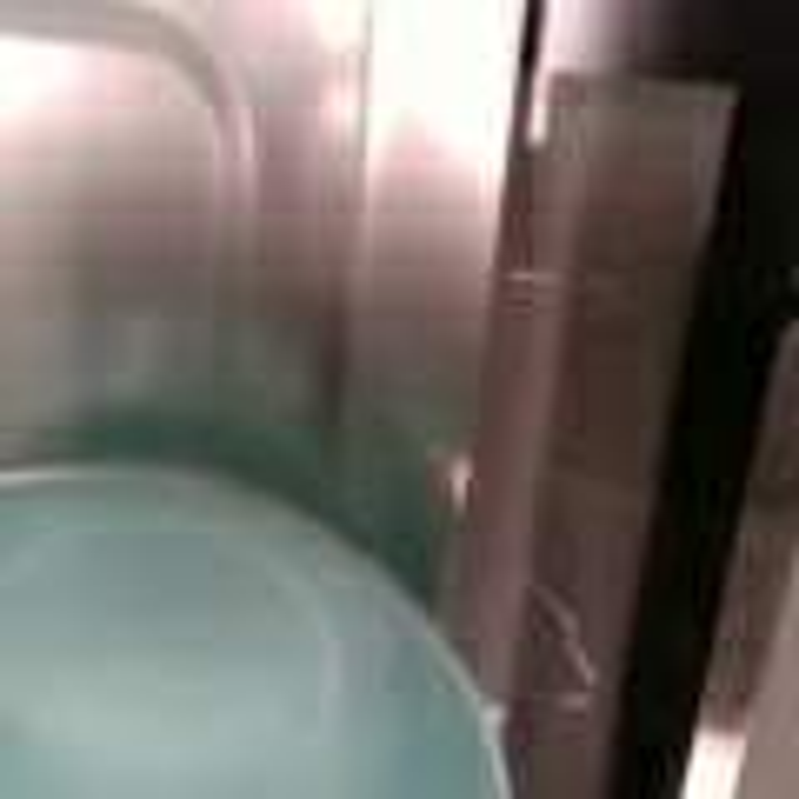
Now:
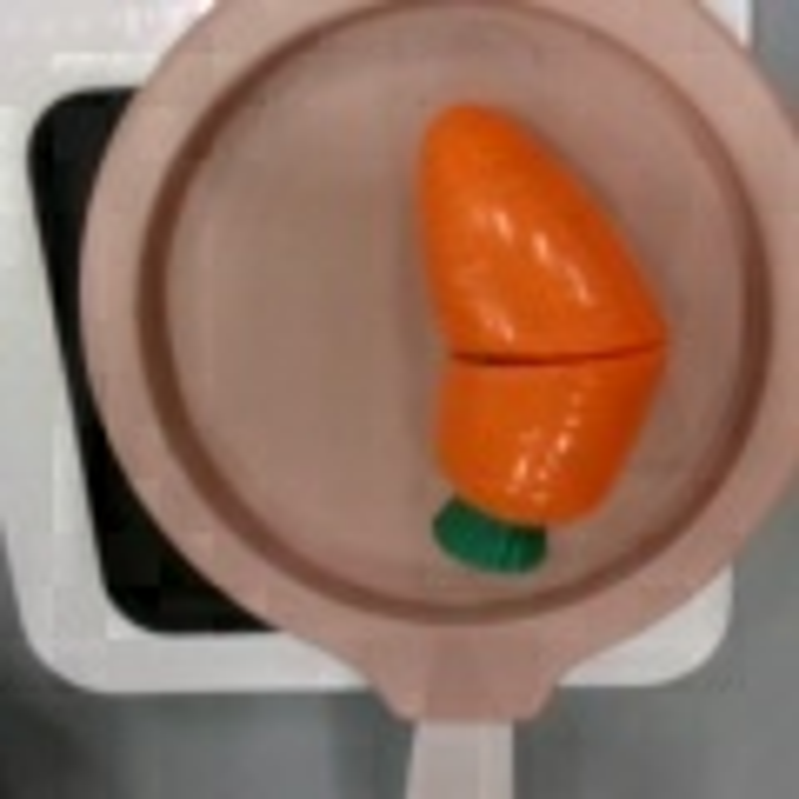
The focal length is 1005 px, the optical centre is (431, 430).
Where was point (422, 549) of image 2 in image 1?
out of view
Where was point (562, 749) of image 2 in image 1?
out of view
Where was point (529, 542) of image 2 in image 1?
out of view
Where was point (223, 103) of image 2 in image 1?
out of view
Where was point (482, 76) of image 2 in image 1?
out of view
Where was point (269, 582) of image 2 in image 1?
out of view
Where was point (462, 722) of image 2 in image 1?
out of view
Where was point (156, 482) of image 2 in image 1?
out of view
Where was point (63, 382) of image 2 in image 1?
out of view
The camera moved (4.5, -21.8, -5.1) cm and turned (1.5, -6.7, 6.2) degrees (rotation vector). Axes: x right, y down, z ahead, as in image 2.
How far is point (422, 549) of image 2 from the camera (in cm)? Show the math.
In image 1: out of view, so can't triangulate
Estimated depth: about 20.1 cm
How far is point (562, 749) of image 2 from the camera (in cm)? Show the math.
In image 1: out of view, so can't triangulate
Estimated depth: about 25.8 cm
